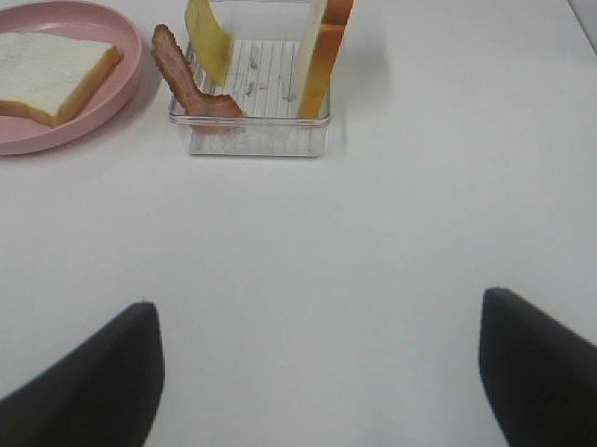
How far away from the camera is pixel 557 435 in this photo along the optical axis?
0.09 metres

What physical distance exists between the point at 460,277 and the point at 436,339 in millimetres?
54

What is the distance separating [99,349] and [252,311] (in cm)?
29.1

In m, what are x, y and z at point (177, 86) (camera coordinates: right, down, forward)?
(-0.099, -0.112, 0.441)

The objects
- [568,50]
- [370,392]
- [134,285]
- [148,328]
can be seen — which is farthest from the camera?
[568,50]

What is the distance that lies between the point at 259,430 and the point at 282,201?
0.18 metres

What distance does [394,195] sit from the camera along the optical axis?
0.44 m

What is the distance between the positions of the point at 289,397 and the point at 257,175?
0.623 feet

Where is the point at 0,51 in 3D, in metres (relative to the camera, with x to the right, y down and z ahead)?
(-0.290, -0.168, 0.532)

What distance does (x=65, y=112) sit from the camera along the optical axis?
487 mm

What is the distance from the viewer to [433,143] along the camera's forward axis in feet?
1.57

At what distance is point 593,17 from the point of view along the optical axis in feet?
1.85

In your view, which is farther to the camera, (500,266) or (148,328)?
(500,266)

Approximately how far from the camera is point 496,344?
111 millimetres

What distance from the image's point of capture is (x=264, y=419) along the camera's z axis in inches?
13.46

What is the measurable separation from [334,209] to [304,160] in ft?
0.20

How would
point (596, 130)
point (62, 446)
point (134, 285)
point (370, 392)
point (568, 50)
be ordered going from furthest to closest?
point (568, 50)
point (596, 130)
point (134, 285)
point (370, 392)
point (62, 446)

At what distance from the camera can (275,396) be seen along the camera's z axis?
350mm

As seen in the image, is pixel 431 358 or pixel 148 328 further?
pixel 431 358

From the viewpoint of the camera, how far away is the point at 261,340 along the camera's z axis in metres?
0.37

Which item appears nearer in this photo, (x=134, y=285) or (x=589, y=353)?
(x=589, y=353)

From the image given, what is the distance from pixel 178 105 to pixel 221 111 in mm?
36

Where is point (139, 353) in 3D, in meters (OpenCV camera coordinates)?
(-0.030, 0.025, 0.106)
